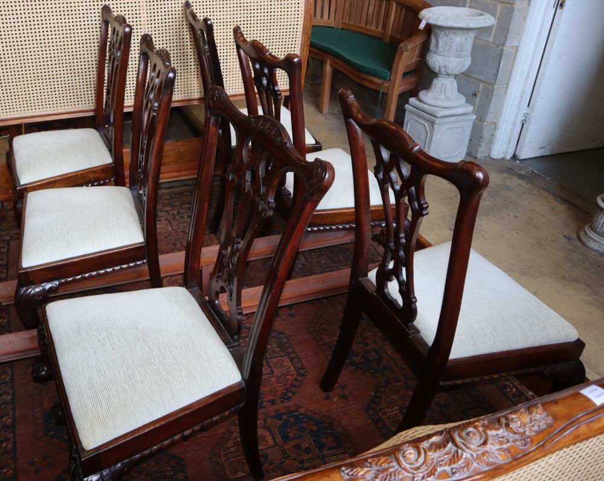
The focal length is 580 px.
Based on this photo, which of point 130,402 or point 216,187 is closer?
point 130,402

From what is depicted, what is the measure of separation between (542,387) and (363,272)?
0.75m

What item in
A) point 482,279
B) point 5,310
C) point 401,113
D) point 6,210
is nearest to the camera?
point 482,279

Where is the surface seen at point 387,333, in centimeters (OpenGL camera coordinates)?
(23, -25, -153)

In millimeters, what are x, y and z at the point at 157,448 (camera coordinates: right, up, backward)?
(-294, -422, -1171)

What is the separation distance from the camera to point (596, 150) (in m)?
3.88

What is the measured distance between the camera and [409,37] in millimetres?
3783

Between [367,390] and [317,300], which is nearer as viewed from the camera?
[367,390]

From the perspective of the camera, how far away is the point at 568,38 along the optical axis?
10.9ft

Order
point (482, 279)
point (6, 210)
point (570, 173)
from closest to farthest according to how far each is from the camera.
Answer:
point (482, 279)
point (6, 210)
point (570, 173)

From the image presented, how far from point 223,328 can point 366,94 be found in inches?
140

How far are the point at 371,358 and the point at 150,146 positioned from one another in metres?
0.99

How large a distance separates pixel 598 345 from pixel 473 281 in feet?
2.89

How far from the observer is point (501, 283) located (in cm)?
156

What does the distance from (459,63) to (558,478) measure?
2919mm

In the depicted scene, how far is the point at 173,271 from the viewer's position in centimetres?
211

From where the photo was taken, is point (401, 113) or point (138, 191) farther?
point (401, 113)

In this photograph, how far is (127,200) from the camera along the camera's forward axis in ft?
5.99

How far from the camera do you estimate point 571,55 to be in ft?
11.2

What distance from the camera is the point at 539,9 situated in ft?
10.5

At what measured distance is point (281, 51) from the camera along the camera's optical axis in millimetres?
2727

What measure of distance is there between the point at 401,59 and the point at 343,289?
178 centimetres

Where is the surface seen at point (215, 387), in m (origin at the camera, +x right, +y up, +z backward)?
(-0.18, -0.31, -1.21)
